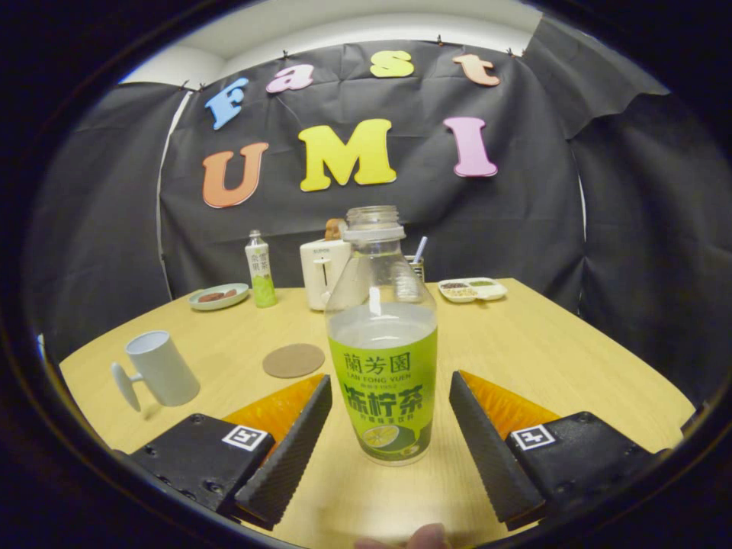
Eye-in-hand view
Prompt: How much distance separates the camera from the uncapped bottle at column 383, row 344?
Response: 4.5 inches.

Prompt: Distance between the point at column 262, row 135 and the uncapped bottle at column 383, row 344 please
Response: 40.3 inches.

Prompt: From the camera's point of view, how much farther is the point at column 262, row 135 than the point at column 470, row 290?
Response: 8.4 inches.

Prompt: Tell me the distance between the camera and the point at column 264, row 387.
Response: 10.6 inches.

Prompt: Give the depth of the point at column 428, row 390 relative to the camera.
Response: 5.0 inches.

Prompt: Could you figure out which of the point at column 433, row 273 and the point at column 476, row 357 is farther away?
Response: The point at column 433, row 273.

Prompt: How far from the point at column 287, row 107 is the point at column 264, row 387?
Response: 41.7 inches.

